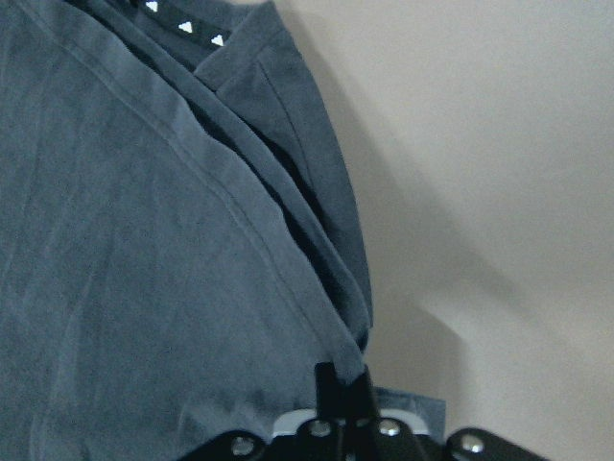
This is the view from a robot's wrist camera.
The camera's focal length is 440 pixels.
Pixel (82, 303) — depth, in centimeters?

22.2

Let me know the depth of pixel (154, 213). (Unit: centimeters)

20.9

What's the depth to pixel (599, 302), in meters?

0.190

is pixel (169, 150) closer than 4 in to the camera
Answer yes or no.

no

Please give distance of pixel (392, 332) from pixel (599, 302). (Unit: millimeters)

89

